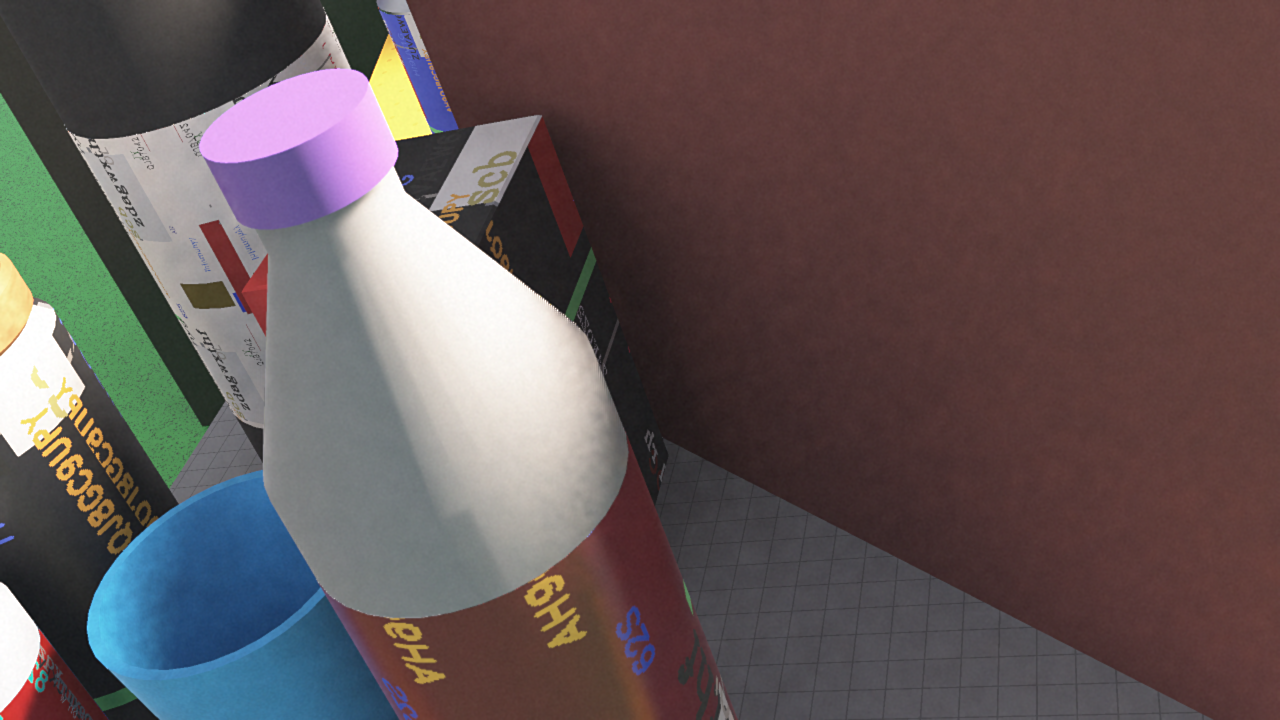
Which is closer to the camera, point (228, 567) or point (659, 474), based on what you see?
point (228, 567)

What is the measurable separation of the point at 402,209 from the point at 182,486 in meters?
0.345

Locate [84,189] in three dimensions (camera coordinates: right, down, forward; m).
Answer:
(-0.809, -0.248, 2.143)

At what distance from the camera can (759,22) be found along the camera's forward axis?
0.326 m

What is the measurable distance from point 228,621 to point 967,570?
0.660ft

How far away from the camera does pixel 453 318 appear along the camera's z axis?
254 mm

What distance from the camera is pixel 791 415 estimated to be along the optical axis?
0.422m

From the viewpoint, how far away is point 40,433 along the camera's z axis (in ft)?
1.284

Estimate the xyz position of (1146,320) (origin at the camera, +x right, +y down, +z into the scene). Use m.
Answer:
(0.100, -0.008, 0.289)

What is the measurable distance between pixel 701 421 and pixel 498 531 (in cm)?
21.5

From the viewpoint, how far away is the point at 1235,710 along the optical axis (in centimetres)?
34.3

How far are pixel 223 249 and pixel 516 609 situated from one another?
226 mm

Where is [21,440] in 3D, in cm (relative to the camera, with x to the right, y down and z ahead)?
(-16.3, 2.1, 38.8)

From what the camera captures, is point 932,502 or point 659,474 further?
point 659,474

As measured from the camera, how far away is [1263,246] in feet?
0.842

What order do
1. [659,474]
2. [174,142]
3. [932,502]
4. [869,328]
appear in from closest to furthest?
[869,328]
[932,502]
[174,142]
[659,474]

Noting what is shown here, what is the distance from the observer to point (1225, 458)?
0.295 meters

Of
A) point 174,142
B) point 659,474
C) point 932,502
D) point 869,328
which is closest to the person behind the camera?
point 869,328

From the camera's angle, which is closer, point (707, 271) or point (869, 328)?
point (869, 328)

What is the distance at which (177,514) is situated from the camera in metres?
0.386

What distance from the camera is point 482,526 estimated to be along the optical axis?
10.14 inches

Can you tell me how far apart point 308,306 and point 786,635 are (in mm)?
209

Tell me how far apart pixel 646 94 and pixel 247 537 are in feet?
0.522
